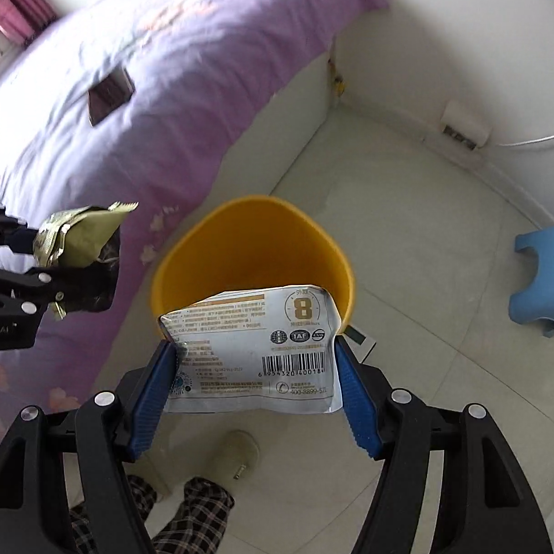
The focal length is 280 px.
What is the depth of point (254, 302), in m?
0.11
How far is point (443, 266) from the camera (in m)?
0.61
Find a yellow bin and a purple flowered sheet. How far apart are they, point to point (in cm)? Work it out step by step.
Yellow bin: pixel (256, 241), depth ≈ 44.3 cm
Purple flowered sheet: pixel (205, 46), depth ≈ 28.0 cm
Difference across the image ≈ 26.2 cm
Depth difference = 44.3 - 28.0 = 16.3 cm
Distance = √(difference across the image² + depth difference²) = √(26.2² + 16.3²) = 30.9 cm
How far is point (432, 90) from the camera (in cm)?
51.5
